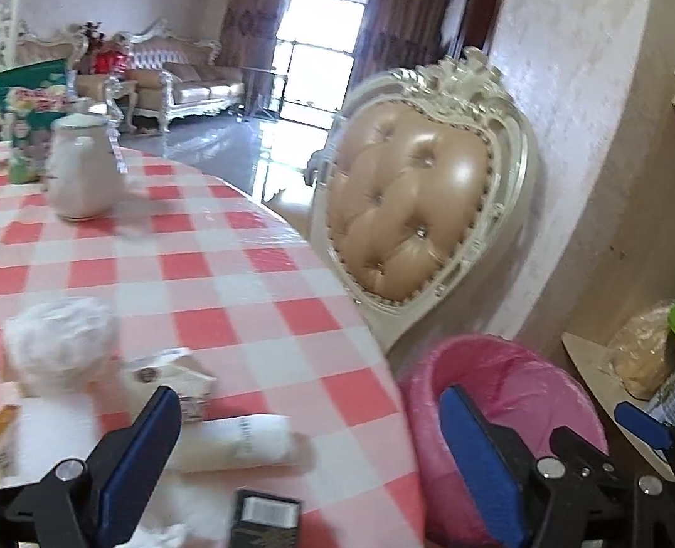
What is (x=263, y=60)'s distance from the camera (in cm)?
492.9

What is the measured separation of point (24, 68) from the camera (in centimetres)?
44.0

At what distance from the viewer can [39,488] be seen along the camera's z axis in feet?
0.178

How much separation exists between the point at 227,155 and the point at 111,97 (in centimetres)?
131.2

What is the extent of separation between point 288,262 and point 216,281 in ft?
0.351

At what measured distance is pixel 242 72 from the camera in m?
4.987

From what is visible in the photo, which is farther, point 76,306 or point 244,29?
point 244,29

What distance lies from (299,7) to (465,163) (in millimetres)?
5472

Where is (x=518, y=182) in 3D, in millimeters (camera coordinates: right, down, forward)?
(267, -135, 514)

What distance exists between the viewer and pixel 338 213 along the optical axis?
83.9cm

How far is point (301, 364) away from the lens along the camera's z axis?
348 millimetres

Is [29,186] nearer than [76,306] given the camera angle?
No

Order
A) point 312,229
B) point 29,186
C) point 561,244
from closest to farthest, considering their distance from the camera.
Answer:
point 561,244, point 29,186, point 312,229

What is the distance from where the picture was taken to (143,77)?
3151 mm

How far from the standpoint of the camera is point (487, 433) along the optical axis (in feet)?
0.288

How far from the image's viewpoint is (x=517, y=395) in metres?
0.456

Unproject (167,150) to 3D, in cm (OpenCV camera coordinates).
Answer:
(-159.9, -119.8, 329.1)

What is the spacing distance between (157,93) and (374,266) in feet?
11.795

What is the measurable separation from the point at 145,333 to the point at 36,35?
362.3 cm

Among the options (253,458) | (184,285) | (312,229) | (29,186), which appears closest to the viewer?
(253,458)

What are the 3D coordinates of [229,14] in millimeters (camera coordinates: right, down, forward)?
(-1512, -3853, 4600)

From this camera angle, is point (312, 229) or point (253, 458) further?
point (312, 229)

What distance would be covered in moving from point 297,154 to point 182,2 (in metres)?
2.811
